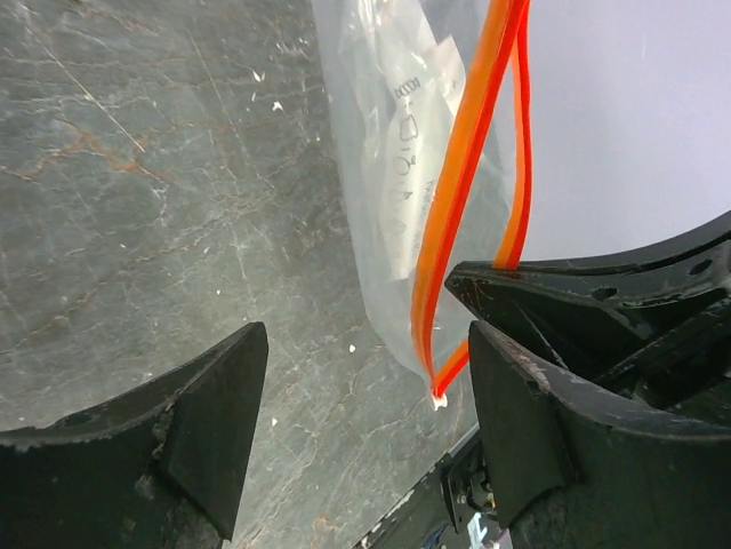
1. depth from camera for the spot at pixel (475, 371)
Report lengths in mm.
136 millimeters
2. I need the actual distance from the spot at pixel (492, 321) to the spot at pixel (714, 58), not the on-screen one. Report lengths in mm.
642 millimeters
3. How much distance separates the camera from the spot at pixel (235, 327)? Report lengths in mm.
287 millimeters
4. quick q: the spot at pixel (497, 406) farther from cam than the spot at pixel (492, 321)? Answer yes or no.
No
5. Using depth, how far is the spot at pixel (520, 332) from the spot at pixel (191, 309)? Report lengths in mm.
185 millimeters
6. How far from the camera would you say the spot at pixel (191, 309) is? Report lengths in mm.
263 millimeters
